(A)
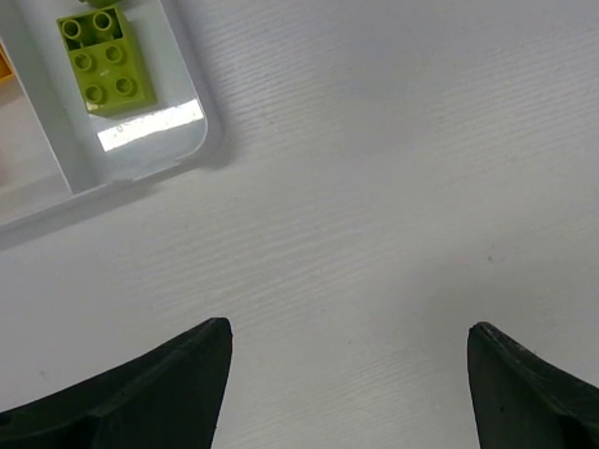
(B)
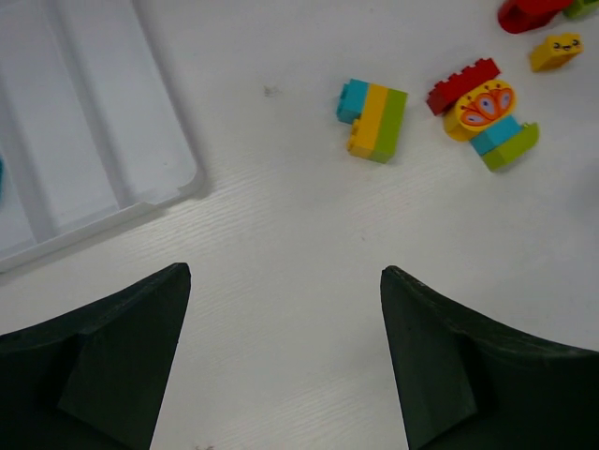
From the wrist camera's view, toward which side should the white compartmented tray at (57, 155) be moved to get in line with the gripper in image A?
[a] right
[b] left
a
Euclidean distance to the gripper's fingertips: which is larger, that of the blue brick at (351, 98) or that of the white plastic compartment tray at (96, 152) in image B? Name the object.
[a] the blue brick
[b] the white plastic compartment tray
b
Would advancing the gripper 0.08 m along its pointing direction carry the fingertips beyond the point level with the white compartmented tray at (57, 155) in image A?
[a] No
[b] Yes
a
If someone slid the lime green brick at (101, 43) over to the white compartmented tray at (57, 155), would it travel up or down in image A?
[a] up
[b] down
b
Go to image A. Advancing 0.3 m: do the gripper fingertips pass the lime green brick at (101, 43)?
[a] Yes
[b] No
a
